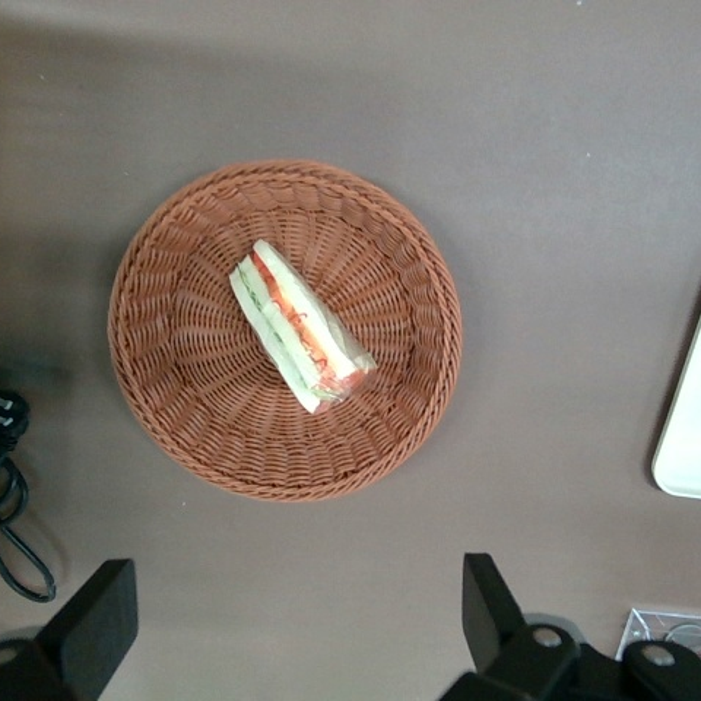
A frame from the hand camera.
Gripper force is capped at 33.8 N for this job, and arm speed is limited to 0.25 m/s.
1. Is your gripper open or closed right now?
Open
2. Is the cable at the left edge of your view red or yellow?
Black
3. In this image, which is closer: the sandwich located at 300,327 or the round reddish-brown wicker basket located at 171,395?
the sandwich
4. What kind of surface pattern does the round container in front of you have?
Woven wicker pattern
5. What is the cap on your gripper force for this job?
My gripper force is capped at 33.8 N.
